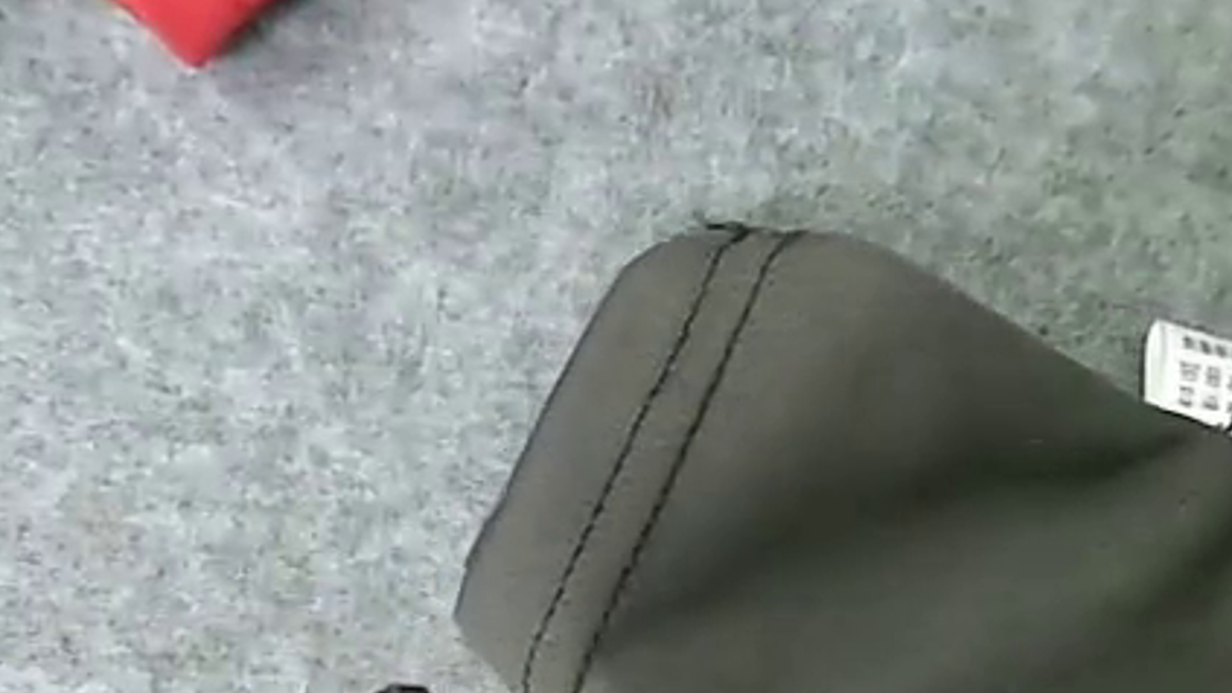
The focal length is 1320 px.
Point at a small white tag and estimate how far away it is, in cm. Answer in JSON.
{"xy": [1195, 374], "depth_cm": 16.6}
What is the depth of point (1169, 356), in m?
0.166
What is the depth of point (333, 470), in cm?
17.7
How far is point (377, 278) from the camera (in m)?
0.171
